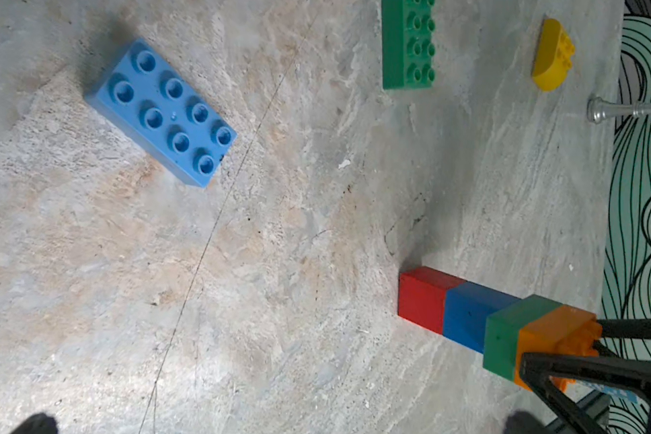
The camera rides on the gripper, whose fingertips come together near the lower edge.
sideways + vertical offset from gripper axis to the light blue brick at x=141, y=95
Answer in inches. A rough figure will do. left 2 in, up 1 in
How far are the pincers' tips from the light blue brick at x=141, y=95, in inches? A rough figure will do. 6 in
